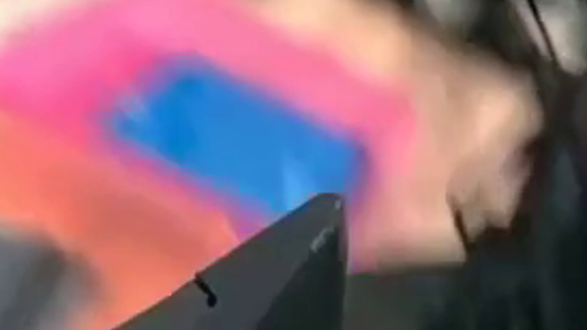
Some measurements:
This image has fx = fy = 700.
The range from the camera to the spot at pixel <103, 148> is 51 cm.
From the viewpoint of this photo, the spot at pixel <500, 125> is 70 cm away.
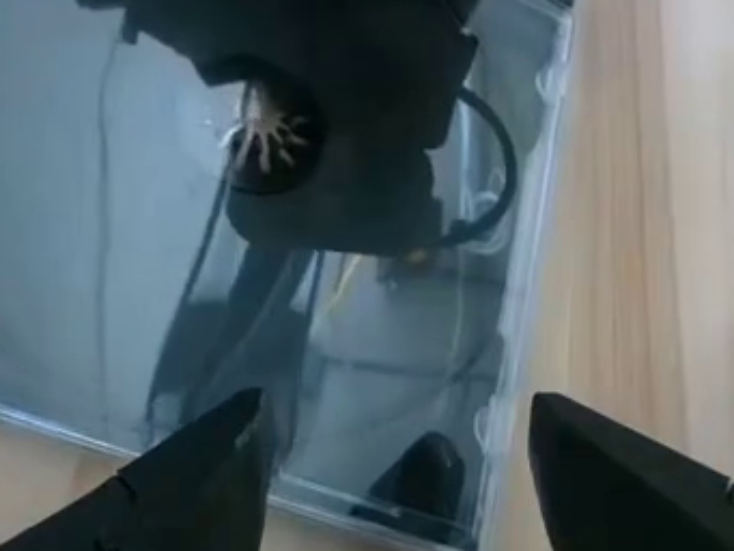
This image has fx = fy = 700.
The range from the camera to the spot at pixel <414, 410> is 15 cm.
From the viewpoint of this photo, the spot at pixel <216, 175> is 15 cm away.
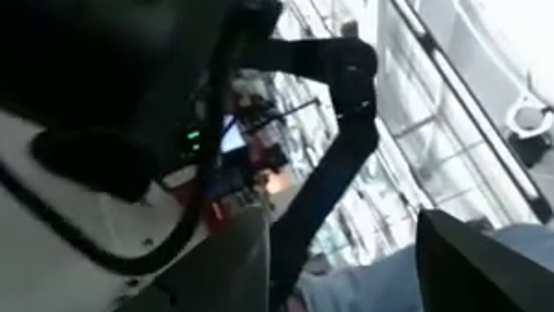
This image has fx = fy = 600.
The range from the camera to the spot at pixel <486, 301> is 8 cm.
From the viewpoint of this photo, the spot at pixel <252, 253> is 9 cm away.
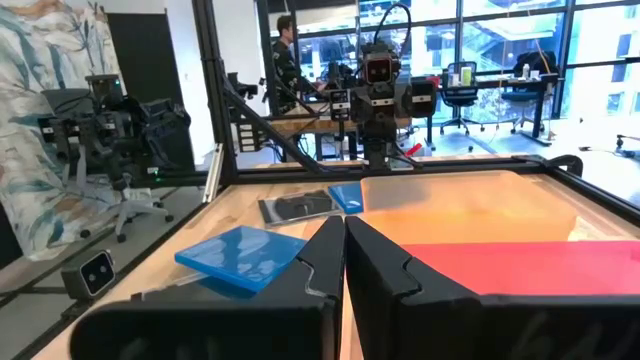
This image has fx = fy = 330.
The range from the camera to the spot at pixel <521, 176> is 69 cm.
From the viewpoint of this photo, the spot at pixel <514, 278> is 36 cm away.
